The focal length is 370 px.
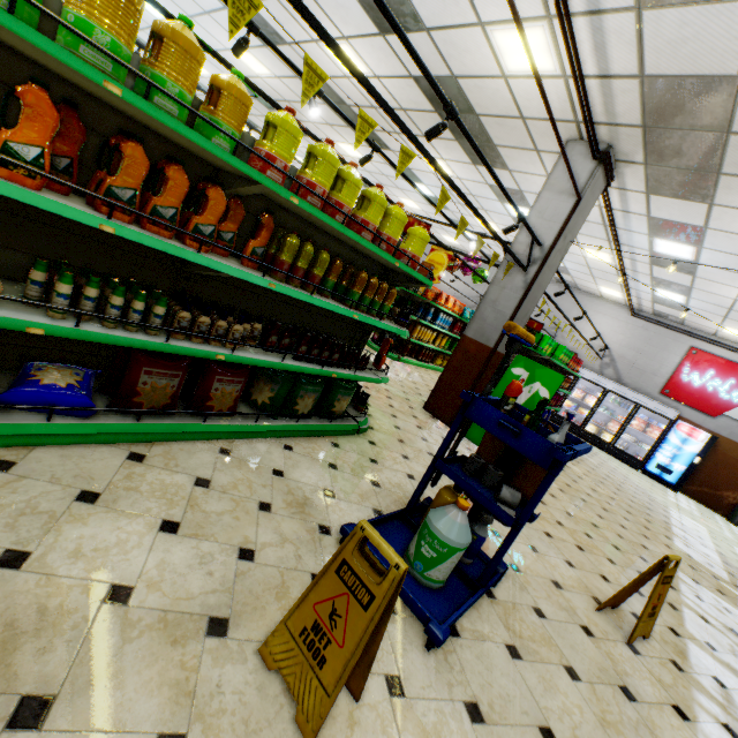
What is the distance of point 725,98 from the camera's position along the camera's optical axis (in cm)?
394

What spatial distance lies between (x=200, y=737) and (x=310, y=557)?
102cm

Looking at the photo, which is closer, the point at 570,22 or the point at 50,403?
the point at 50,403

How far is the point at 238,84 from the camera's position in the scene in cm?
220

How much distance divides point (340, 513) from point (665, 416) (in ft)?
44.0

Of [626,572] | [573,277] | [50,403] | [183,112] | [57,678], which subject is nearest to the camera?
[57,678]

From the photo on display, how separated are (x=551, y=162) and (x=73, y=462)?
8.07 m

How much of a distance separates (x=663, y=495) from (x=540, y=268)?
8.62 m

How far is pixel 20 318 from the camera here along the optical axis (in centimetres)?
180

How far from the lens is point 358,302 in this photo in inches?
131

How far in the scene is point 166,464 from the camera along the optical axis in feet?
8.02

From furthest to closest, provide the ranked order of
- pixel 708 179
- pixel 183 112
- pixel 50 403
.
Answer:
1. pixel 708 179
2. pixel 50 403
3. pixel 183 112

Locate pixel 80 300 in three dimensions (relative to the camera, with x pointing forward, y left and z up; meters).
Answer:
(2.07, 1.62, 0.38)

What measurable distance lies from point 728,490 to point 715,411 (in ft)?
8.09

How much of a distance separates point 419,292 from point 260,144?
810cm

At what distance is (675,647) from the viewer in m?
3.22

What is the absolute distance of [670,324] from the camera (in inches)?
506

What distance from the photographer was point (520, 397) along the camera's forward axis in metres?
6.09

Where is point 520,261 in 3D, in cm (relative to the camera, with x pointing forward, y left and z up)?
(573, -235, 167)

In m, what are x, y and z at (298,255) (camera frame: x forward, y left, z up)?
(2.88, 0.55, 0.88)

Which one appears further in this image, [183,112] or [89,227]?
[89,227]

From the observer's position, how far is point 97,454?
2246 mm

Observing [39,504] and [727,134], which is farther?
[727,134]
